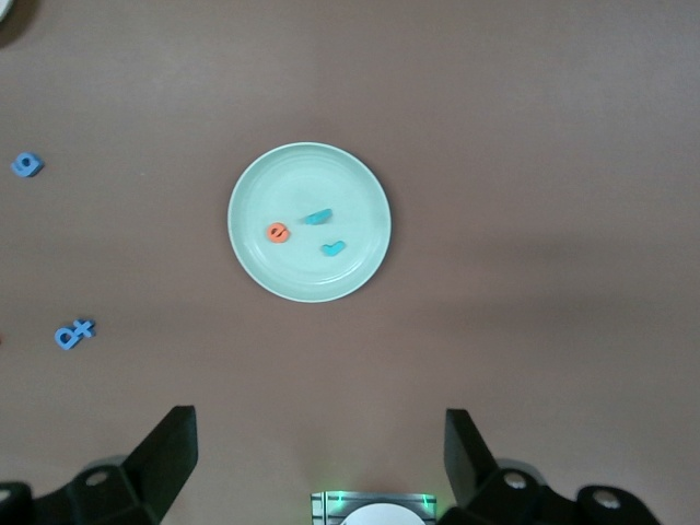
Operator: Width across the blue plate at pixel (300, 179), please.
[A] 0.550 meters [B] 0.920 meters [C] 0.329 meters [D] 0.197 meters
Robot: [D] 0.197 meters
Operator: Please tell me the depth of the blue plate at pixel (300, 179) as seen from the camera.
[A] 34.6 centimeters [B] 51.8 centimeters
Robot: [B] 51.8 centimeters
